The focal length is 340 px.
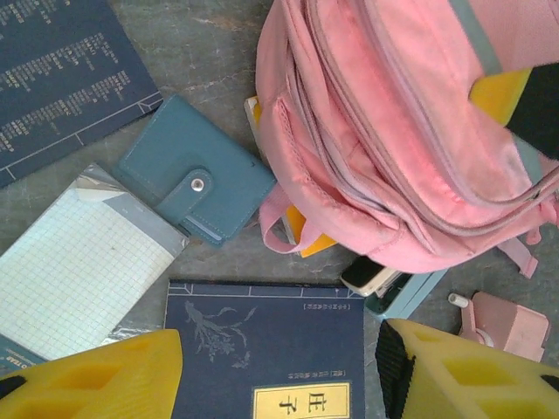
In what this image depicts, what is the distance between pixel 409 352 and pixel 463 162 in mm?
197

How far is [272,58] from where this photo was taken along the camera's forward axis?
0.793 feet

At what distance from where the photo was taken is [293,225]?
11.87 inches

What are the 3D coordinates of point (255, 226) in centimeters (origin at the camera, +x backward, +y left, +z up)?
(-30.2, 1.7, -1.4)

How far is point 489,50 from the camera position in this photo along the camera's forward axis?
234mm

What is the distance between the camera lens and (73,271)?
0.244 metres

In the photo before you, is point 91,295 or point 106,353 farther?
point 91,295

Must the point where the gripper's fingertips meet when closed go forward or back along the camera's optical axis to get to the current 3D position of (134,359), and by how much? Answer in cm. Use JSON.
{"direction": "back", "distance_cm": 2.1}

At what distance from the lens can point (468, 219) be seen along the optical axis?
252 mm

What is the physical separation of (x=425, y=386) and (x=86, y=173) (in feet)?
0.805

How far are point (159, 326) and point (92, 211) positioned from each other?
109 millimetres

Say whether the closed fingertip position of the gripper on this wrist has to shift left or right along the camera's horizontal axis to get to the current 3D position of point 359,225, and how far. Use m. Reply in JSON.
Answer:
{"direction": "right", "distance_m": 0.058}

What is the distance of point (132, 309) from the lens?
27.4 cm

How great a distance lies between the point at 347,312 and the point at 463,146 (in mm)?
180

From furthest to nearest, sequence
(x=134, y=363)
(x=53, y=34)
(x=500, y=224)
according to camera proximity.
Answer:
1. (x=500, y=224)
2. (x=53, y=34)
3. (x=134, y=363)

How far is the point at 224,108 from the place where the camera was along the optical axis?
0.284m

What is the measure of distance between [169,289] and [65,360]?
208 mm

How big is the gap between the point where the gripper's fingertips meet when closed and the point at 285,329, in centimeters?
22.1

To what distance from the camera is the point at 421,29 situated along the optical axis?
0.215 m

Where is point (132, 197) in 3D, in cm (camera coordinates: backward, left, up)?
(-24.9, 10.4, 0.9)

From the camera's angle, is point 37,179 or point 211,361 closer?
point 37,179

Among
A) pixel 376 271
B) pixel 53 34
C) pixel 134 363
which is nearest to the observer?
pixel 134 363

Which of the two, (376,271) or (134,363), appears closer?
(134,363)

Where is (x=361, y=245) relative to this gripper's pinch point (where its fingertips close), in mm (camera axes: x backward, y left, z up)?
(-157, -62, 9)

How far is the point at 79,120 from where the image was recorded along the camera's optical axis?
0.243 metres

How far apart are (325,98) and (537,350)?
1.163 feet

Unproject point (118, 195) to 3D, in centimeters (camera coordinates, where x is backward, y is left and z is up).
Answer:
(-24.4, 11.2, 1.0)
